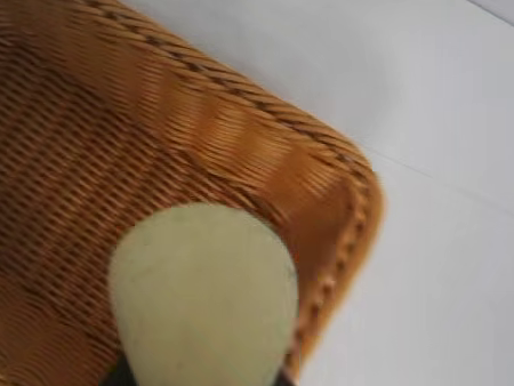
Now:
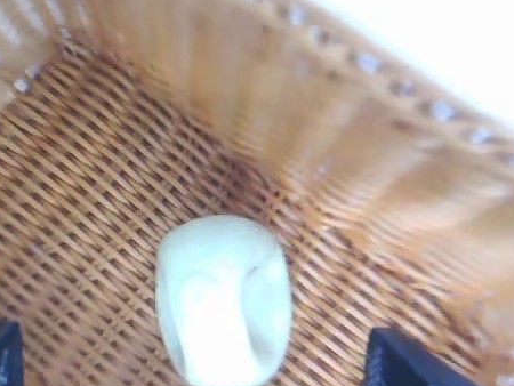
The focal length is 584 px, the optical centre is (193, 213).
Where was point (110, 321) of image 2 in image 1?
[36, 220]
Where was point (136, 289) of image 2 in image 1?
[53, 198]
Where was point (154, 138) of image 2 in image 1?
[59, 98]
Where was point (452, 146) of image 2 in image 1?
[211, 89]
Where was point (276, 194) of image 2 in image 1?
[142, 131]
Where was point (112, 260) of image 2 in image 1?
[36, 181]
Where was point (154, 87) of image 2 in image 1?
[56, 64]
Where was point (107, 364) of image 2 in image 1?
[38, 249]
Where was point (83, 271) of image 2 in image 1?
[17, 189]
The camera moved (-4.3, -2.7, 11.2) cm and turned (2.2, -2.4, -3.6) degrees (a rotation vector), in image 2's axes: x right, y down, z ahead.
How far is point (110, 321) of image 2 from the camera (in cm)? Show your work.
In image 1: (36, 220)
Lens distortion: small
Corrected for the turn = (36, 220) rotated by (-2.2, 2.4, 3.6) degrees = (61, 233)
Disparity in y = 233 − 321 = -88 px
Pixels from centre = 233 − 213 = 20 px
Depth = (focal length × move down − pixels from centre × move ahead) / disparity = (584 × (-2.7) − 20 × 11.2) / (-88) = (-1576.8 − 224) / (-88) = -1800.8 / (-88) = 20.5 cm
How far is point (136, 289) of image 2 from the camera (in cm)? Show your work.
In image 1: (53, 198)
Lens distortion: small
Corrected for the turn = (53, 198) rotated by (-2.2, 2.4, 3.6) degrees = (79, 213)
Disparity in y = 213 − 289 = -76 px
Pixels from centre = 213 − 213 = 0 px
Depth = (focal length × move down − pixels from centre × move ahead) / disparity = (584 × (-2.7) − 0 × 11.2) / (-76) = (-1576.8 − 0) / (-76) = -1576.8 / (-76) = 20.7 cm
